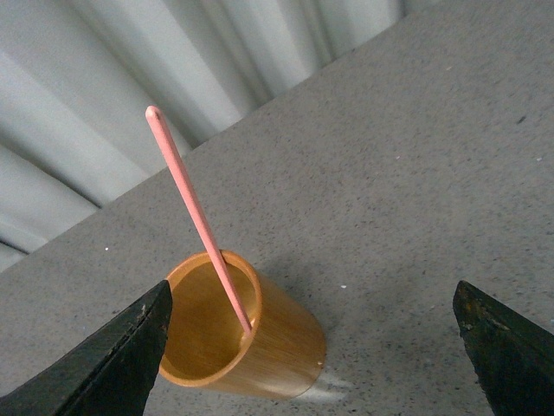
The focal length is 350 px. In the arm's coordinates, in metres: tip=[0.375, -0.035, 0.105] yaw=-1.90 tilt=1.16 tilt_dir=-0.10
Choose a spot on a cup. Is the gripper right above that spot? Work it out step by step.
Cup: at (273, 363)
Spot straight below the gripper: (410, 379)
Error right in the image ≈ -0.066 m
Error up in the image ≈ 0.001 m
Image right, in the arm's axes = (cos(yaw), sin(yaw)) = (cos(-1.90), sin(-1.90)) = (-0.323, -0.946)
Image up, in the arm's axes = (-sin(yaw), cos(yaw)) = (0.946, -0.323)
Move = error right * image right + error up * image up = -0.066 * (-0.323, -0.946) + 0.001 * (0.946, -0.323) = (0.022, 0.062) m
Goal = tip + move = (0.375, -0.035) + (0.022, 0.062) = (0.397, 0.027) m
Distance to move = sqrt(0.022^2 + 0.062^2) = 0.066 m
Lined up (within 0.02 m)? 0.066 >= 0.02, so no
